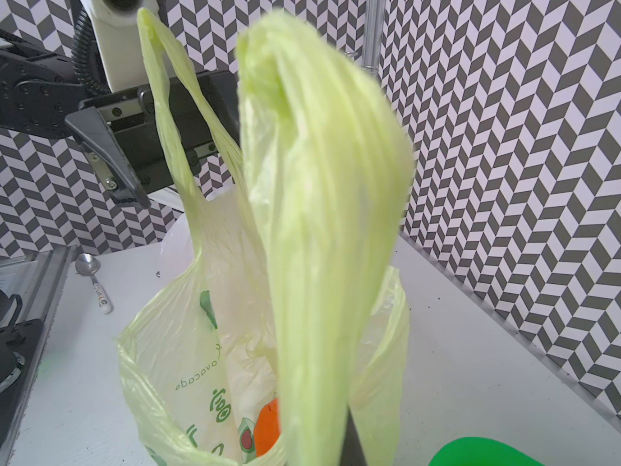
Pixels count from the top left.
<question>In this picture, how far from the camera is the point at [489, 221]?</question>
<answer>52.3 centimeters</answer>
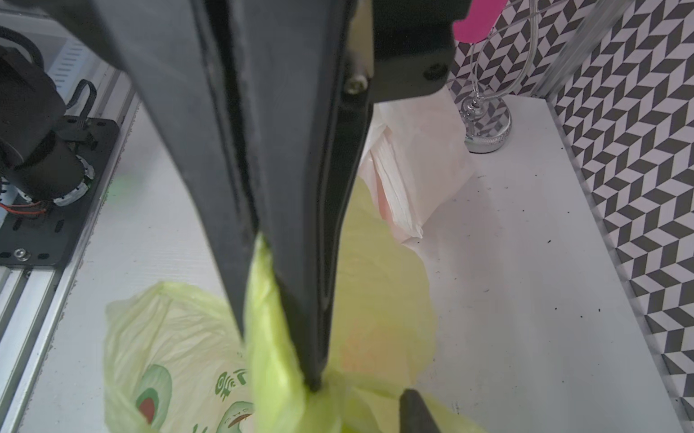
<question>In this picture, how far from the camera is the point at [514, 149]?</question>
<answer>56.6 centimeters</answer>
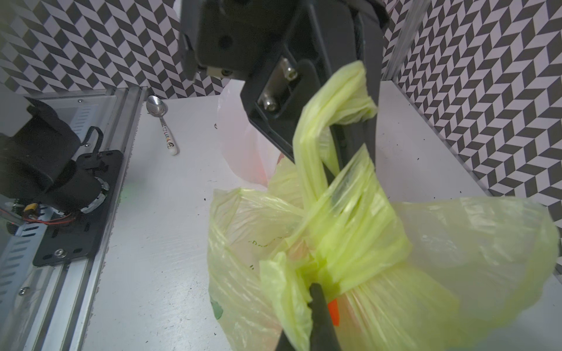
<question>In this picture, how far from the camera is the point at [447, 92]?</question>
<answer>50.0 centimeters</answer>
